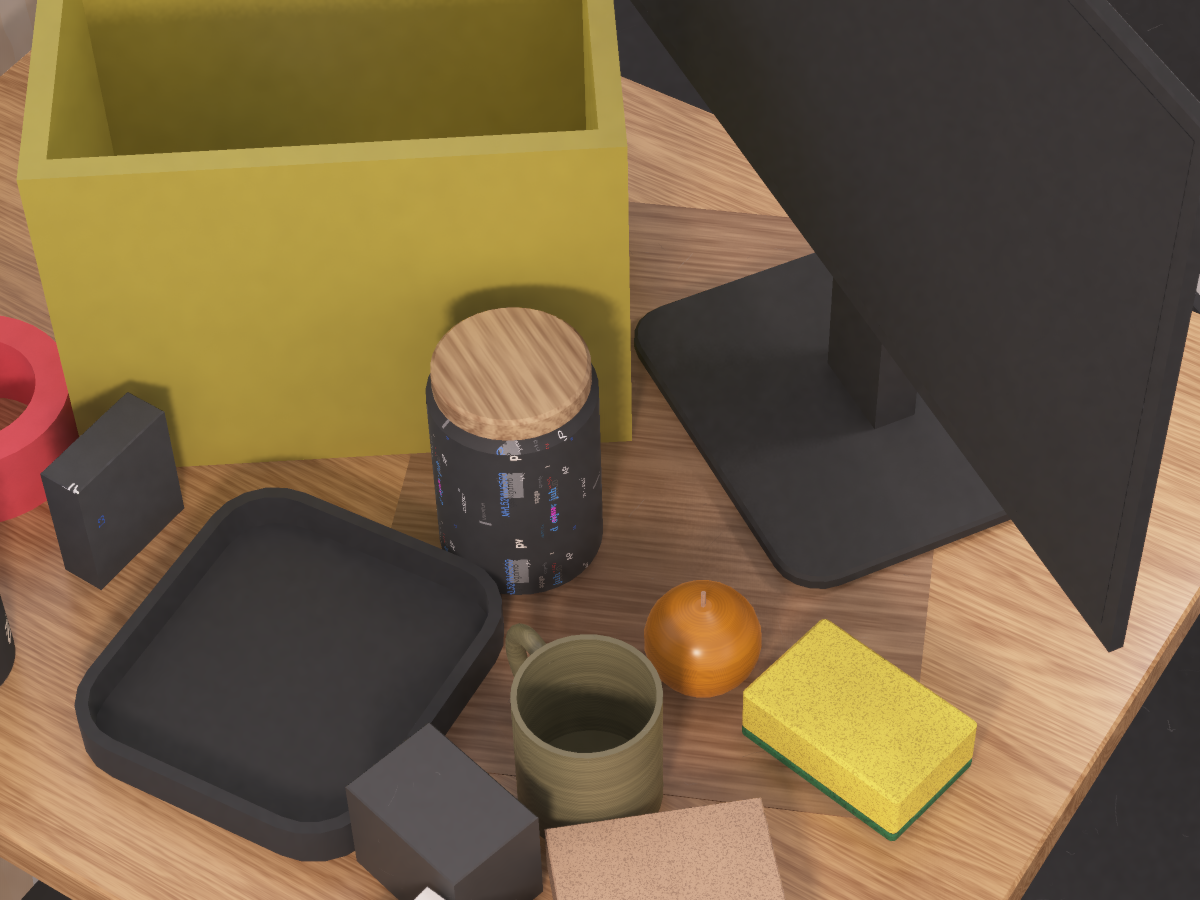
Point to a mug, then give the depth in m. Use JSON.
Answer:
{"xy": [584, 716], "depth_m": 1.386}

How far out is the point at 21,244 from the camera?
163.9 centimetres

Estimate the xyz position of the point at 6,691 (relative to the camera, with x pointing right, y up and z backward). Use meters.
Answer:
(-0.306, -0.124, -1.424)

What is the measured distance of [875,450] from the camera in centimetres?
150.6

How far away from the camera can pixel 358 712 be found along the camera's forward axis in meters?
1.407

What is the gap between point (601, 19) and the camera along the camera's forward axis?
4.676 feet

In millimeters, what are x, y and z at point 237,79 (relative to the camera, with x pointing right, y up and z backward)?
(-204, 209, -1558)

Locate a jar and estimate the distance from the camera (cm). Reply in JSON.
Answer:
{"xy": [516, 448], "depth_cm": 136.6}

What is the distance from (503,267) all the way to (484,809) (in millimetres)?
291

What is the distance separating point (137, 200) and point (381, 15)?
22.6 centimetres

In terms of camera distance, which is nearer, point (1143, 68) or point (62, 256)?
point (1143, 68)

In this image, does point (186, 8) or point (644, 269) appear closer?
point (186, 8)

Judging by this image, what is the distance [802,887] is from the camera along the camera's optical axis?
133.8 cm

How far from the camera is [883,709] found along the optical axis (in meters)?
1.361

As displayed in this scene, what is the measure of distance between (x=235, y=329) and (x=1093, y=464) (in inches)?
18.16

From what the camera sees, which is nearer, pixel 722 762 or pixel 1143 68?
pixel 1143 68

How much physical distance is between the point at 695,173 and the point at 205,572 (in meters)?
0.407

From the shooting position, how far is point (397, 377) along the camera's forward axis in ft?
4.848

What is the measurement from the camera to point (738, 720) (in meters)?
1.403
